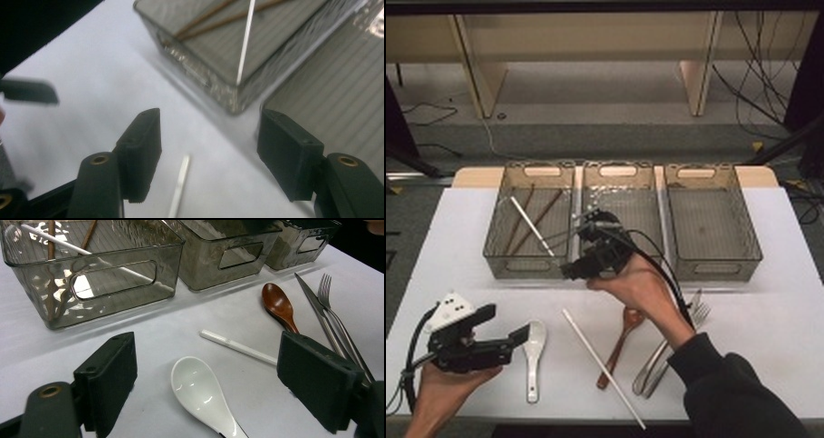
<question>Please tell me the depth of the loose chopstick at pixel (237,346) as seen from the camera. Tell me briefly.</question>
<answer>Somewhere near 227 mm.</answer>
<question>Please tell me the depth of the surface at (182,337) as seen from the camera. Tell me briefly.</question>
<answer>Somewhere near 223 mm.</answer>
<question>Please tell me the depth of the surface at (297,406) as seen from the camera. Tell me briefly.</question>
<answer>Somewhere near 193 mm.</answer>
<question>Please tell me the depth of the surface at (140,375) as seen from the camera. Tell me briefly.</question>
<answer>Somewhere near 185 mm.</answer>
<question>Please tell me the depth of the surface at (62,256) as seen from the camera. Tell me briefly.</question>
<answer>Somewhere near 279 mm.</answer>
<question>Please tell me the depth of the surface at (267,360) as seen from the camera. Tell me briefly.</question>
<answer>Somewhere near 223 mm.</answer>
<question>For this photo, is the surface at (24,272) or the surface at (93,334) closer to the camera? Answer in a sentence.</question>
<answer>I'd say the surface at (24,272).</answer>
